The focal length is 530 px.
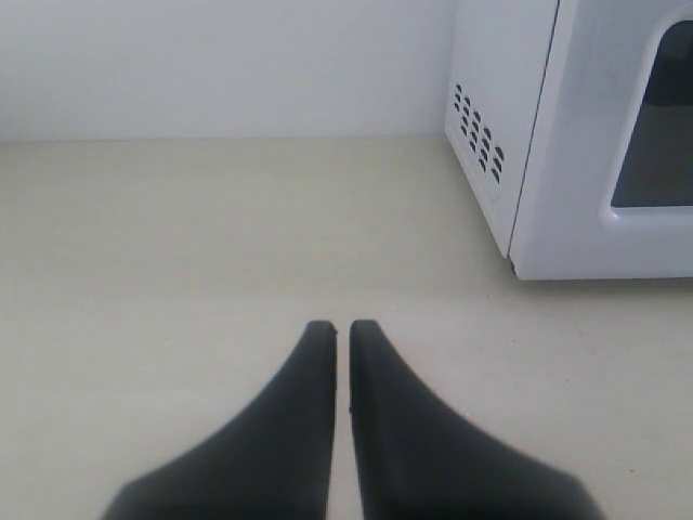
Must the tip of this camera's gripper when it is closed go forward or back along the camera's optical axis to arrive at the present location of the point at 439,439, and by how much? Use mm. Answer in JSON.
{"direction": "back", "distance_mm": 54}

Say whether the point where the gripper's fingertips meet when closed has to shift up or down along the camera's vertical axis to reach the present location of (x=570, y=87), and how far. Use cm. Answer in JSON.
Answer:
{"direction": "up", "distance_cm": 12.0}

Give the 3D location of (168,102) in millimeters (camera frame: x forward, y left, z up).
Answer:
(643, 211, 160)

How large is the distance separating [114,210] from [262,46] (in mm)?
245

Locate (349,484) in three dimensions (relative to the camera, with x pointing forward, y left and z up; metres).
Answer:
(0.287, -0.003, -0.133)

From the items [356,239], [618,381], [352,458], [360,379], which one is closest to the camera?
[360,379]

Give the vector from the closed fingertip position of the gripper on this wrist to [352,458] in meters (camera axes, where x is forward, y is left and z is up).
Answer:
(0.178, -0.003, -0.092)

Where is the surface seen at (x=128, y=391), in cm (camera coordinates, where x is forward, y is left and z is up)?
(34.3, 13.8, -9.9)

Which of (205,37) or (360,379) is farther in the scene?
(205,37)

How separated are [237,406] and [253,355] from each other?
43mm

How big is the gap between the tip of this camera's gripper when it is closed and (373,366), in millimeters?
31

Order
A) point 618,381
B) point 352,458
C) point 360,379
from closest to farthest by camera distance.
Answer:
point 360,379 < point 352,458 < point 618,381

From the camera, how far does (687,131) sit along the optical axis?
0.333 metres

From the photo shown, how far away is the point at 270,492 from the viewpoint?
0.053 m

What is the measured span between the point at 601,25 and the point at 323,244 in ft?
0.895

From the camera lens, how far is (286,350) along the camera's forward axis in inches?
14.54

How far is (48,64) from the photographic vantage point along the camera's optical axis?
2.025ft

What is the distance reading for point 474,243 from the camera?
476mm

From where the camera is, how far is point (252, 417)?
3.03 inches

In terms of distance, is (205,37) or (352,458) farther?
(205,37)

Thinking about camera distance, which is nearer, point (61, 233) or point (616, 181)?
point (616, 181)

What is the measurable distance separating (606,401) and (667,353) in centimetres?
6.8

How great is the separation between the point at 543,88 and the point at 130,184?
435 mm

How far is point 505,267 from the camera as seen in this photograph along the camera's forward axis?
444 mm

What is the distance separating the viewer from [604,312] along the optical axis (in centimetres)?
39.4

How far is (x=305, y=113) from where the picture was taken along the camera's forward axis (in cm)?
65.2

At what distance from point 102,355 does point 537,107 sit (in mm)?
337
